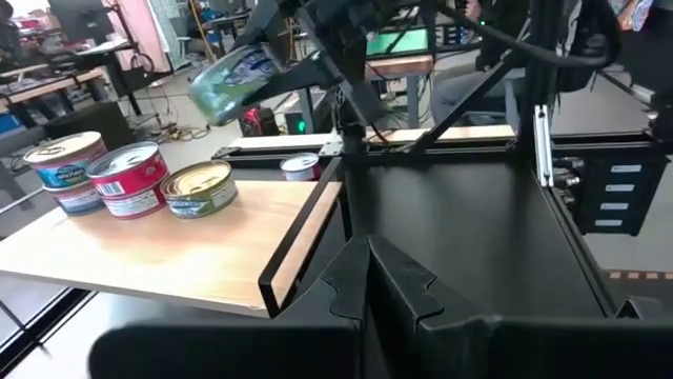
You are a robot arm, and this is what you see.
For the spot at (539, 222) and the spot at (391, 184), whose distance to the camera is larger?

The spot at (391, 184)

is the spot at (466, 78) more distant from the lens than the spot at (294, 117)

No

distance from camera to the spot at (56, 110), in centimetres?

Approximately 336.6 centimetres

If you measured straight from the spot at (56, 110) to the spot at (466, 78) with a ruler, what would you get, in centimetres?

Approximately 382.7 centimetres

